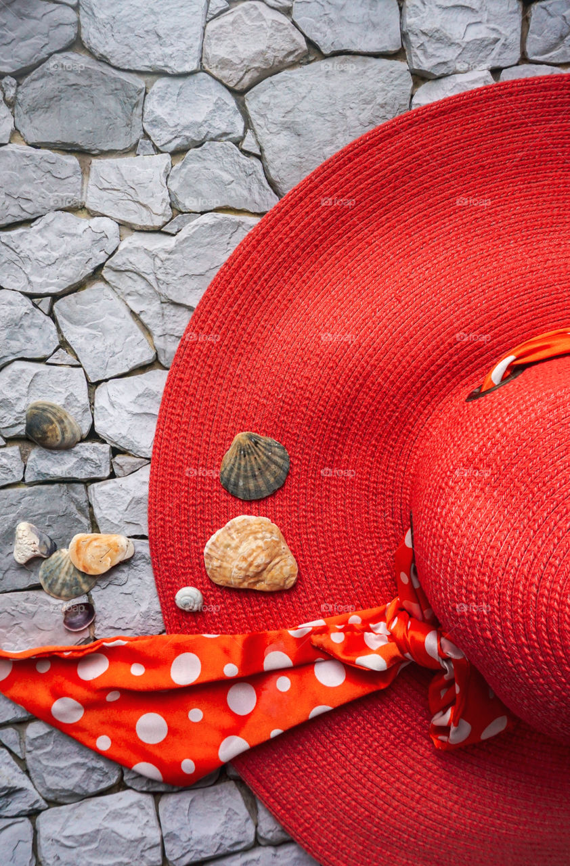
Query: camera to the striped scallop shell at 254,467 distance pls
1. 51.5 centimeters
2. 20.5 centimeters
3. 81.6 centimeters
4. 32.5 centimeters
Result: 4
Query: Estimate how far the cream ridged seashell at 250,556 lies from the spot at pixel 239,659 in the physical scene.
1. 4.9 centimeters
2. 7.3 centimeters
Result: 1
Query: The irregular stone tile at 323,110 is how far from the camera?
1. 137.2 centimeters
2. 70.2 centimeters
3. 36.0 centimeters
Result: 3
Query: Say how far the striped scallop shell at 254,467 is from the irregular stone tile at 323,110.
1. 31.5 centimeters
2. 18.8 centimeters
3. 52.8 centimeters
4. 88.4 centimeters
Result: 2
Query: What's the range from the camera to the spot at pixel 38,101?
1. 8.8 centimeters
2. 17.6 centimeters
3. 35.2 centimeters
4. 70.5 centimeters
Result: 3
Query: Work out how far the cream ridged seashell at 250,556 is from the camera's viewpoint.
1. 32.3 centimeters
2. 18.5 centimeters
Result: 1
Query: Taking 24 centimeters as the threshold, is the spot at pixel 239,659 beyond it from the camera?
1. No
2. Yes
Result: 2
